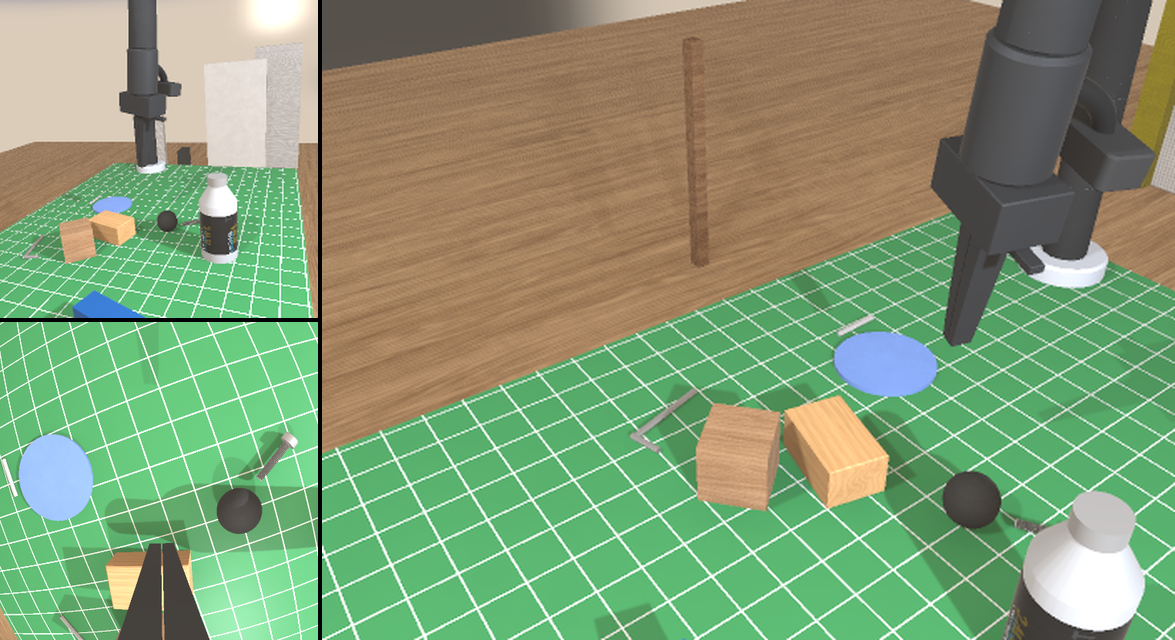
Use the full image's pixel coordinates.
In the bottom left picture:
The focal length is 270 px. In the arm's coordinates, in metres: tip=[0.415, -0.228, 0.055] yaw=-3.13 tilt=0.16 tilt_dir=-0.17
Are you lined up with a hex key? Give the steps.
Hex key: at (81, 639)
Going straight down, the gripper lands at: (181, 504)
Offset right in the picture ≈ -0.121 m
Offset up in the picture ≈ -0.181 m
Picture right, in the arm's axes = (cos(yaw), sin(yaw)) = (cos(-3.13), sin(-3.13)) = (-1.000, -0.012)
Picture up, in the arm's axes = (-sin(yaw), cos(yaw)) = (0.012, -1.000)
Move = offset right × picture right + offset up × picture up = -0.121 × (-1.000, -0.012) + (-0.181) × (0.012, -1.000) = (0.119, 0.182) m
Goal = tip + move = (0.415, -0.228) + (0.119, 0.182) = (0.534, -0.046) m
Distance to move = √(0.119² + 0.182²) = 0.217 m
Lined up (within 0.02 m)? 0.217 ≥ 0.02, so no
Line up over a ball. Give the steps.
Ball: at (239, 511)
Going straight down, the gripper lands at: (181, 504)
Offset right in the picture ≈ 0.049 m
Offset up in the picture ≈ 0.003 m
Picture right, in the arm's axes = (cos(yaw), sin(yaw)) = (cos(-3.13), sin(-3.13)) = (-1.000, -0.012)
Picture up, in the arm's axes = (-sin(yaw), cos(yaw)) = (0.012, -1.000)
Move = offset right × picture right + offset up × picture up = 0.049 × (-1.000, -0.012) + 0.003 × (0.012, -1.000) = (-0.049, -0.004) m
Goal = tip + move = (0.415, -0.228) + (-0.049, -0.004) = (0.366, -0.232) m
Distance to move = √((-0.049)² + (-0.004)²) = 0.049 m
Lined up before the move (within 0.02 m)? 0.049 ≥ 0.02, so no
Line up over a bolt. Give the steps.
Bolt: at (278, 454)
Going straight down, the gripper lands at: (181, 504)
Offset right in the picture ≈ 0.088 m
Offset up in the picture ≈ 0.047 m
Picture right, in the arm's axes = (cos(yaw), sin(yaw)) = (cos(-3.13), sin(-3.13)) = (-1.000, -0.012)
Picture up, in the arm's axes = (-sin(yaw), cos(yaw)) = (0.012, -1.000)
Move = offset right × picture right + offset up × picture up = 0.088 × (-1.000, -0.012) + 0.047 × (0.012, -1.000) = (-0.087, -0.048) m
Goal = tip + move = (0.415, -0.228) + (-0.087, -0.048) = (0.328, -0.276) m
Distance to move = √((-0.087)² + (-0.048)²) = 0.099 m
Lined up before the move (within 0.02 m)? 0.099 ≥ 0.02, so no
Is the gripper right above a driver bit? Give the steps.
Driver bit: at (9, 477)
Going straight down, the gripper lands at: (181, 504)
Offset right in the picture ≈ -0.194 m
Offset up in the picture ≈ 0.023 m
Picture right, in the arm's axes = (cos(yaw), sin(yaw)) = (cos(-3.13), sin(-3.13)) = (-1.000, -0.012)
Picture up, in the arm's axes = (-sin(yaw), cos(yaw)) = (0.012, -1.000)
Move = offset right × picture right + offset up × picture up = -0.194 × (-1.000, -0.012) + 0.023 × (0.012, -1.000) = (0.194, -0.021) m
Goal = tip + move = (0.415, -0.228) + (0.194, -0.021) = (0.609, -0.249) m
Distance to move = √(0.194² + (-0.021)²) = 0.195 m
Lined up (within 0.02 m)? 0.195 ≥ 0.02, so no
